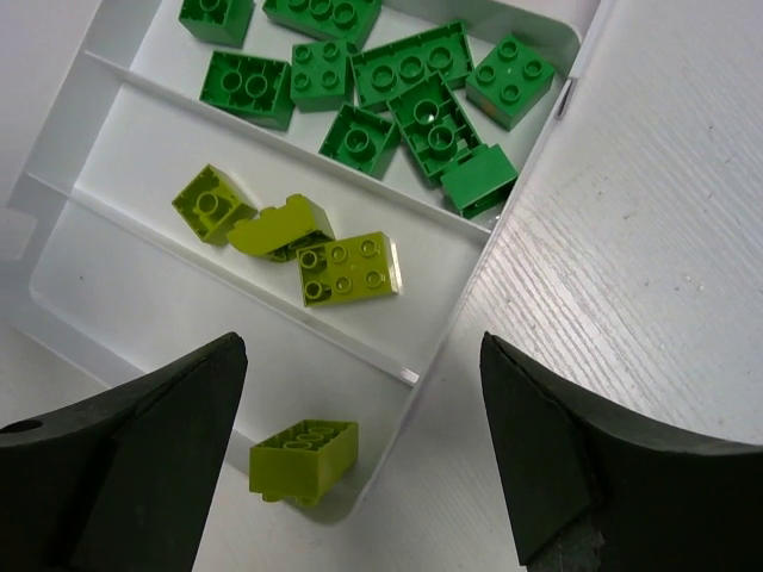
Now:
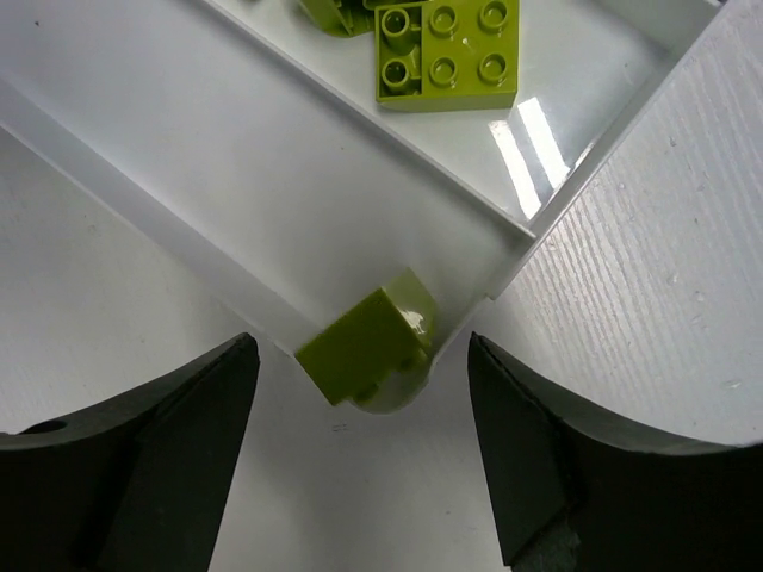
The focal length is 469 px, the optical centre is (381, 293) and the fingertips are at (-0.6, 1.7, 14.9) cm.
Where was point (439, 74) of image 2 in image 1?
[340, 286]
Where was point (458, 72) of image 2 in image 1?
[351, 284]
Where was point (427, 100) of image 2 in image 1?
[336, 301]
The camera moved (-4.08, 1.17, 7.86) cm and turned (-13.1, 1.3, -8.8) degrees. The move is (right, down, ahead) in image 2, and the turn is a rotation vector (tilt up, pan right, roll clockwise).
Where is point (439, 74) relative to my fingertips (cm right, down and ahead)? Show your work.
In image 1: (340, 286)
Lens distortion: small
Corrected for the turn = (340, 286) rotated by (13.1, -1.3, 8.8) degrees = (338, 169)
Shift in x = 338 − 439 = -101 px
Pixels from centre = 338 − 381 = -43 px
Depth = (focal length × move right − pixels from centre × move ahead) / shift = (469 × (-4.08) − (-43) × 7.86) / (-101) = (-1913.52 − (-337.98)) / (-101) = -1575.54 / (-101) = 15.6 cm
Right of the camera = (x − centre x) × depth / focal length = (439 − 381) × 15.6 / 469 = 1.9 cm
Down from the camera = (y − centre y) × depth / focal length = (74 − 293) × 15.6 / 469 = -7.3 cm
From the fingertips = (right, down, depth) − fingertips = (1.9, -7.3, 15.6) − (-0.6, 1.7, 14.9) = (2.5, -9.0, 0.7) cm
Between the fingers? no
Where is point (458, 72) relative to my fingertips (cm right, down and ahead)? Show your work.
In image 1: (351, 284)
Lens distortion: small
Corrected for the turn = (351, 284) rotated by (13.1, -1.3, 8.8) degrees = (349, 169)
Shift in x = 349 − 458 = -109 px
Pixels from centre = 349 − 381 = -32 px
Depth = (focal length × move right − pixels from centre × move ahead) / shift = (469 × (-4.08) − (-32) × 7.86) / (-109) = (-1913.52 − (-251.52)) / (-109) = -1662 / (-109) = 15.2 cm
Right of the camera = (x − centre x) × depth / focal length = (458 − 381) × 15.2 / 469 = 2.5 cm
Down from the camera = (y − centre y) × depth / focal length = (72 − 293) × 15.2 / 469 = -7.2 cm
From the fingertips = (right, down, depth) − fingertips = (2.5, -7.2, 15.2) − (-0.6, 1.7, 14.9) = (3.1, -8.9, 0.3) cm
Between the fingers? no
